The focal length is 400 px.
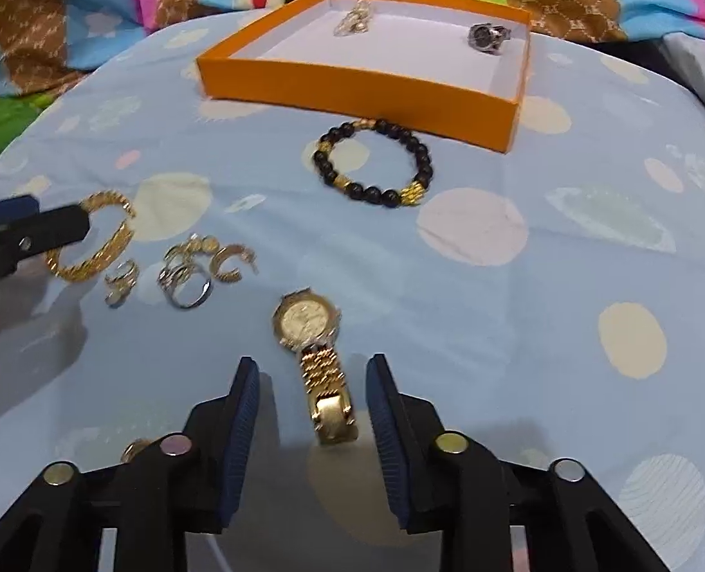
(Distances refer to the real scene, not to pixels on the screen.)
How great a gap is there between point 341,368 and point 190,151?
164 mm

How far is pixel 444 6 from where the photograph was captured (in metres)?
0.300

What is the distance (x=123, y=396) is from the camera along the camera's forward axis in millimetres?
130

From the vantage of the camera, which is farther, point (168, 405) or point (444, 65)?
point (444, 65)

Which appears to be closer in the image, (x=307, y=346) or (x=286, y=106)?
(x=307, y=346)

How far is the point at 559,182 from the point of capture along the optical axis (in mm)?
179

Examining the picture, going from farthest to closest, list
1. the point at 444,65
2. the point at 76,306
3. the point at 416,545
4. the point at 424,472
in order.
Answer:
the point at 444,65
the point at 76,306
the point at 416,545
the point at 424,472

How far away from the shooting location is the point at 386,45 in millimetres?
281

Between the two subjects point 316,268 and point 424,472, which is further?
point 316,268

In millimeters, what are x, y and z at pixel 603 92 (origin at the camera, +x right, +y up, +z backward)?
(196, 143, -235)

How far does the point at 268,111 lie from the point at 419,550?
0.240 meters

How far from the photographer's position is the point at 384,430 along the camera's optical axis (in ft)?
0.305

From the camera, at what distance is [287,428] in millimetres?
123

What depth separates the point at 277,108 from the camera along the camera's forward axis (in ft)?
0.756

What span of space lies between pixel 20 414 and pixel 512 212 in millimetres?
241

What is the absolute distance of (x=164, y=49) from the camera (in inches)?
13.24

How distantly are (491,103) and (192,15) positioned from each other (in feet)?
1.645

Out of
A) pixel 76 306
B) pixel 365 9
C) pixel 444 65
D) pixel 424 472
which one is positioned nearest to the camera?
pixel 424 472

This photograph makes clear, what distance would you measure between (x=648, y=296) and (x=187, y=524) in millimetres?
182

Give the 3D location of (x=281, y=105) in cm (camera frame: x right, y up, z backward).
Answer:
(-4.3, 11.5, -23.2)

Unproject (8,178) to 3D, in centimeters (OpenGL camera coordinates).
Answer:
(-28.8, 8.9, -23.5)

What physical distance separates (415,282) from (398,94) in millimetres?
106

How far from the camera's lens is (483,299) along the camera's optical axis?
0.146 m
